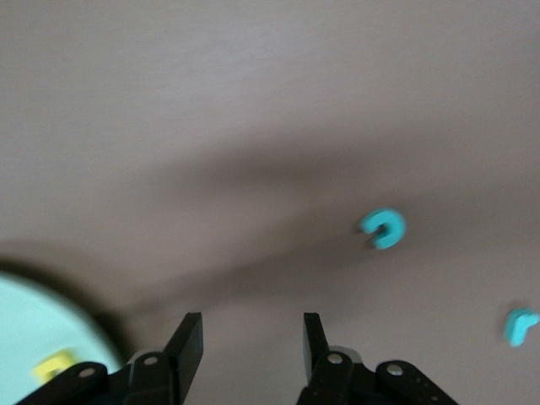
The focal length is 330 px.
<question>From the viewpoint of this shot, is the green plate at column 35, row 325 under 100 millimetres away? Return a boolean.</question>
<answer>False</answer>
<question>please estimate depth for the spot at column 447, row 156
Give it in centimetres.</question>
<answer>Estimated at 20.3 centimetres.</answer>
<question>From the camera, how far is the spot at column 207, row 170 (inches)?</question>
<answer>It's about 7.8 inches away.</answer>
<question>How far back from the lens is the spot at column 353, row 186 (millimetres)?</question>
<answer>206 millimetres from the camera.</answer>
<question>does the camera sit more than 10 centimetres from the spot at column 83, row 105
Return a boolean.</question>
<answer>True</answer>
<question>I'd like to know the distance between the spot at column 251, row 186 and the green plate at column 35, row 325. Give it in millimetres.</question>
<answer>It comes to 171 millimetres.</answer>
